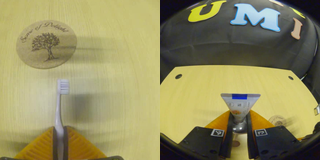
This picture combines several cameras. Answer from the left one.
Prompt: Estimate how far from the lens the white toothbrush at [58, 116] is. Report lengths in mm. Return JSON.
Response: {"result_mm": 142}

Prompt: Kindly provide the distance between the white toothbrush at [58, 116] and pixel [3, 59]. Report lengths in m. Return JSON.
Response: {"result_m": 0.132}

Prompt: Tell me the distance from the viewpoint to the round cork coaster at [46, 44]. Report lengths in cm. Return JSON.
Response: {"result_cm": 16.2}

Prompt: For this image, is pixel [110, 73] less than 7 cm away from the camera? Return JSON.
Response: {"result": false}

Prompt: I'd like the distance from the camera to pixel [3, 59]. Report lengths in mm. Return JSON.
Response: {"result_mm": 153}

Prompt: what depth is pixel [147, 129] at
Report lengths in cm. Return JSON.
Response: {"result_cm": 15.6}

